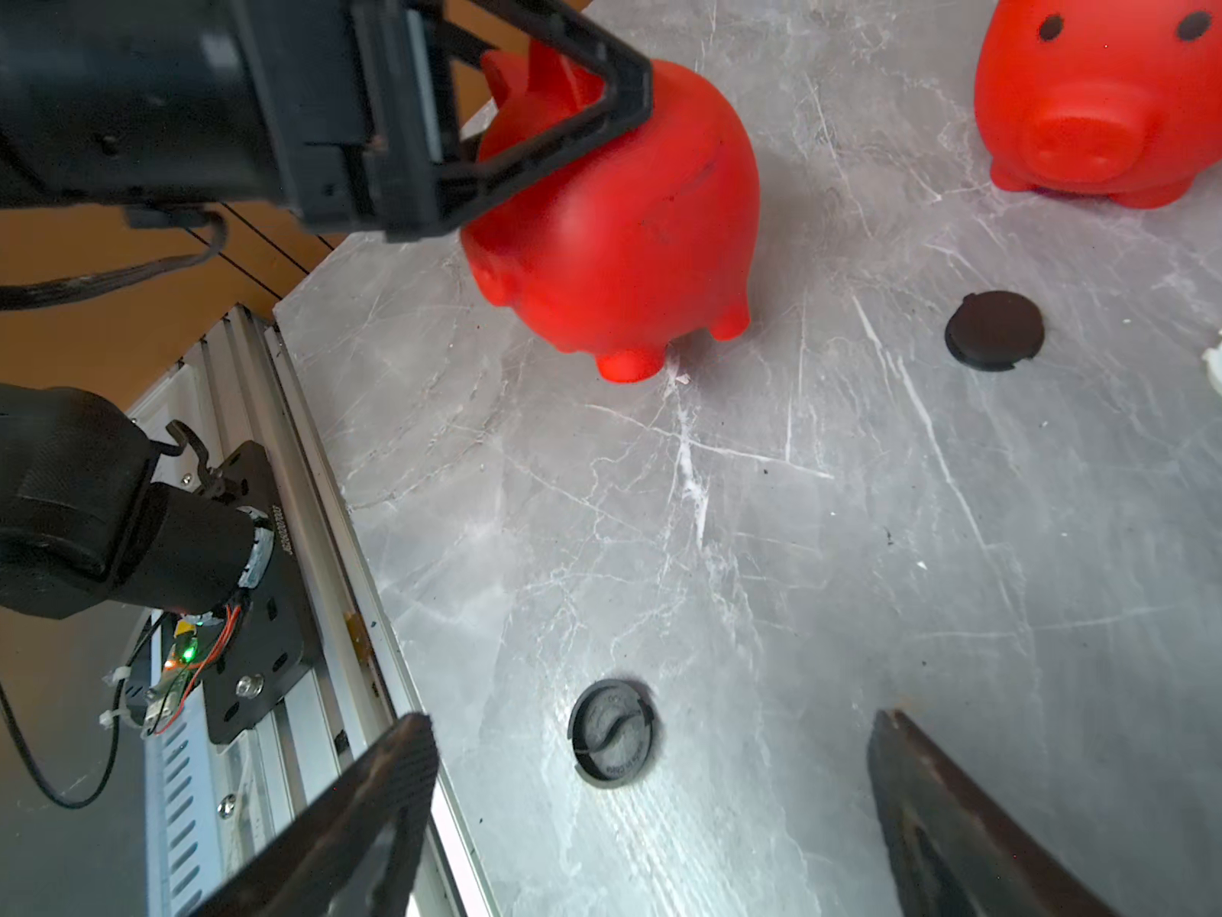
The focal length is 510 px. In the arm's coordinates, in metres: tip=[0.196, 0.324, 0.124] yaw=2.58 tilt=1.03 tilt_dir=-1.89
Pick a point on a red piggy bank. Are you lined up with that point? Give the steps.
Red piggy bank: at (1119, 90)
Spot straight below the gripper: (769, 755)
Gap right in the image ≈ 0.148 m
Gap up in the image ≈ 0.178 m
Image right, in the arm's axes = (cos(yaw), sin(yaw)) = (cos(2.58), sin(2.58)) = (-0.846, 0.533)
Image up, in the arm's axes = (-sin(yaw), cos(yaw)) = (-0.533, -0.846)
Move = gap right · image right + gap up · image up = 0.148 · (-0.846, 0.533) + 0.178 · (-0.533, -0.846) = (-0.220, -0.072) m
Goal = tip + move = (0.196, 0.324) + (-0.220, -0.072) = (-0.024, 0.252) m
Length of the move = √((-0.220)² + (-0.072)²) = 0.231 m
Lined up (within 0.02 m)? 0.231 ≥ 0.02, so no
